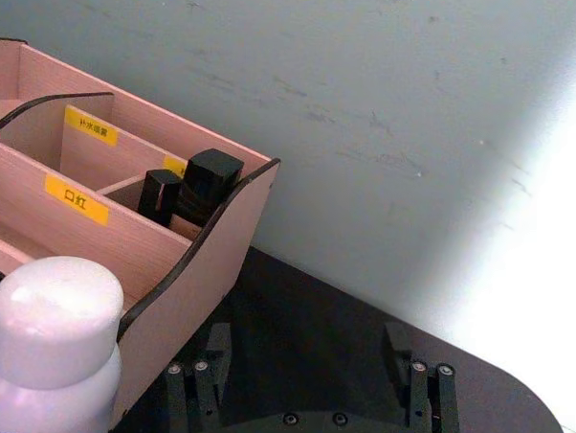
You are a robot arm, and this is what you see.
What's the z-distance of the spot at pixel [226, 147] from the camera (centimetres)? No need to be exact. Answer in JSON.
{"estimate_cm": 32}
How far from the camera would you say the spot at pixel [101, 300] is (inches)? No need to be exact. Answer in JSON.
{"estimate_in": 5}
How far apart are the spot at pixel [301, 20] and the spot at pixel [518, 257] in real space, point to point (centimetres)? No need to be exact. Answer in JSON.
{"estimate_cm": 32}
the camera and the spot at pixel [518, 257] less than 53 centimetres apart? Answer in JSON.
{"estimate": true}
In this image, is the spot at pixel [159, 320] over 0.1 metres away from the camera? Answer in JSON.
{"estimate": true}
